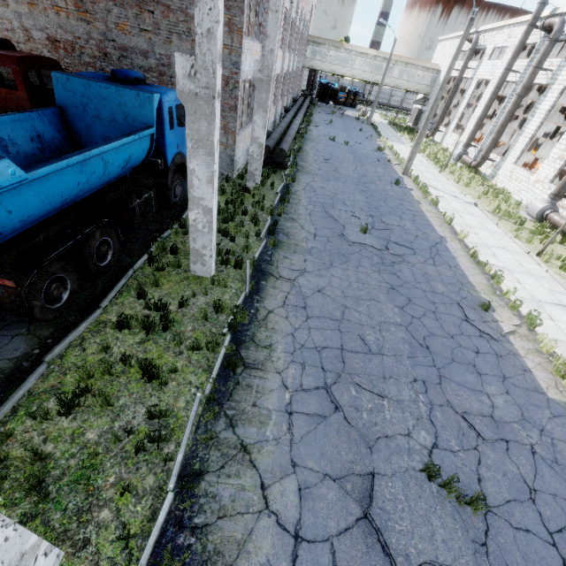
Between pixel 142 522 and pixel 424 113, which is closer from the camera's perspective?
pixel 142 522

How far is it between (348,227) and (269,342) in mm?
7267

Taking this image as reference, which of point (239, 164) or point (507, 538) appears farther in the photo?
point (239, 164)

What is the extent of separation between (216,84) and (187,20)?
338 inches

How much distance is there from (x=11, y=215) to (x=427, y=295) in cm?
1033

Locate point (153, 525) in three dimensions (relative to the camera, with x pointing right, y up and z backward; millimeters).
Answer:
(-1742, -3264, -3805)

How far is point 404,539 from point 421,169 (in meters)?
24.9

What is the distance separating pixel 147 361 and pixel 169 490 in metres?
2.10

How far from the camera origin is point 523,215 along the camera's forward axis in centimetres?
1805

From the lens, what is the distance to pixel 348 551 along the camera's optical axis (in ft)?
13.0

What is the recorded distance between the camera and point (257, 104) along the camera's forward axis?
11.3 meters

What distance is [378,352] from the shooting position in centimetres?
691

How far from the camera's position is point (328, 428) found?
5195 mm

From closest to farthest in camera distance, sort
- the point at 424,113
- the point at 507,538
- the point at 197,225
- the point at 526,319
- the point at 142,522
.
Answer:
the point at 142,522, the point at 507,538, the point at 197,225, the point at 526,319, the point at 424,113

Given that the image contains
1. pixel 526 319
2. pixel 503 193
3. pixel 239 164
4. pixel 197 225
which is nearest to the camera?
pixel 197 225

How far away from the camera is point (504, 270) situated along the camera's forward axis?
11.6 m

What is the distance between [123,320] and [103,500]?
3192 mm

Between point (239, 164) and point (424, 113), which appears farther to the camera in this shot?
point (424, 113)

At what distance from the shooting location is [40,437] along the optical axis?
4352mm

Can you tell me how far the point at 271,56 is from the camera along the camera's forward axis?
34.0 ft

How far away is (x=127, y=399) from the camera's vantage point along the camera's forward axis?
502 cm

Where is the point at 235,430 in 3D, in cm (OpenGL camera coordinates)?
(-82, -257, -493)

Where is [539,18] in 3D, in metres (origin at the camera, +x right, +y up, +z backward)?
(19.49, 20.17, -21.55)
